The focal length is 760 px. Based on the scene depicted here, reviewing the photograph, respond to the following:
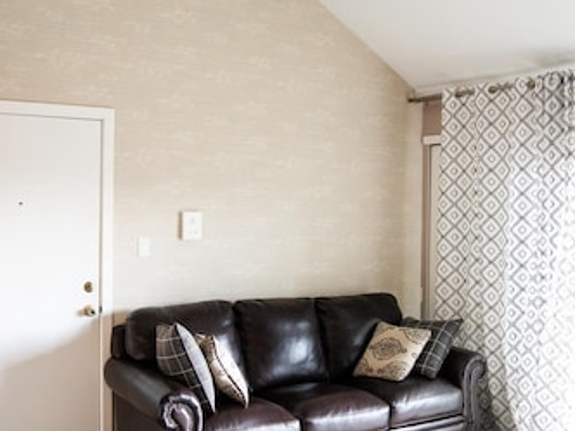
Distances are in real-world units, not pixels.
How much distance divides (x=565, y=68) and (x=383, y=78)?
56.0 inches

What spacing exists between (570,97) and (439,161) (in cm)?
125

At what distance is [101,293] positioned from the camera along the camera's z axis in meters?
4.41

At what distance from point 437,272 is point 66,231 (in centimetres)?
250

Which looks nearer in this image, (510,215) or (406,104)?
(510,215)

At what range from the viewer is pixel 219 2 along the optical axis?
4.79 metres

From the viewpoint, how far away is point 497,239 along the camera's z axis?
478 cm

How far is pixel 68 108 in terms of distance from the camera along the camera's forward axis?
4.29 metres

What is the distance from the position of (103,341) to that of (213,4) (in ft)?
7.10

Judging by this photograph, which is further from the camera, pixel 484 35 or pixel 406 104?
pixel 406 104

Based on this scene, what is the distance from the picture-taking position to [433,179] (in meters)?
5.49

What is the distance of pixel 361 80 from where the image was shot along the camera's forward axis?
542 cm

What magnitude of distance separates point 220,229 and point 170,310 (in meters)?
0.69

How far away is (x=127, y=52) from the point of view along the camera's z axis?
4.47 meters

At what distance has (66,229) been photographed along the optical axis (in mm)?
4308

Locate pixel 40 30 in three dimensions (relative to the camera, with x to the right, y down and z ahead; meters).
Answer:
(-1.34, -1.01, 4.21)

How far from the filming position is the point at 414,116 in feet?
18.5

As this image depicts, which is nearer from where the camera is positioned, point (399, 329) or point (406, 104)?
point (399, 329)

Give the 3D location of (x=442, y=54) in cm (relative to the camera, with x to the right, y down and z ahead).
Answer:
(104, -108, 503)

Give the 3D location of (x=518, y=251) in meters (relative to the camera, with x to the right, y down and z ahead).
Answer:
(1.42, 0.22, 4.59)

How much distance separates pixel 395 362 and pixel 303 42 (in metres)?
2.22
